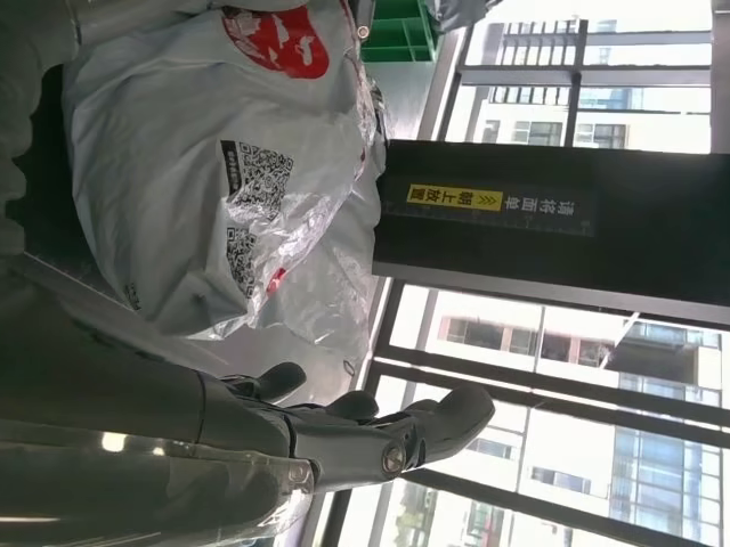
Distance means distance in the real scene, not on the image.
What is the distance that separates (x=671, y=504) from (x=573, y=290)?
2696 mm

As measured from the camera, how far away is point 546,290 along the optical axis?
0.43 meters

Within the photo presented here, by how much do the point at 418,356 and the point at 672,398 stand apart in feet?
4.86

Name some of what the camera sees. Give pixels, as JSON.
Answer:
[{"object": "package", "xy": [208, 170]}]

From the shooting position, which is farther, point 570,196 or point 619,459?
point 619,459

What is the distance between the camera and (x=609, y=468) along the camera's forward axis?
261.4 cm

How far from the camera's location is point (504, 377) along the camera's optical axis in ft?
10.03

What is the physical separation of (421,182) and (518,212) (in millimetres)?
100

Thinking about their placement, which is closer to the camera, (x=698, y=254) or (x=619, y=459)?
(x=698, y=254)

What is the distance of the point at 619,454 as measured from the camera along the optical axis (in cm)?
263.2

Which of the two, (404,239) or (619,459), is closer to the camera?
(404,239)

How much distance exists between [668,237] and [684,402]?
2.77 meters

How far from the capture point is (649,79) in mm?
3285

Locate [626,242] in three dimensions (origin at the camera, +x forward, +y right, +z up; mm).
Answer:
(417, 222, 27)

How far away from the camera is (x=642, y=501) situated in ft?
8.18

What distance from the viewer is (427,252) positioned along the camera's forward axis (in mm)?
466

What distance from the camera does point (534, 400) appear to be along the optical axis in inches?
115.06

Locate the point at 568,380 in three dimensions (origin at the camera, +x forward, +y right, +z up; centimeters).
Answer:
(291.7, 121.1, -63.5)
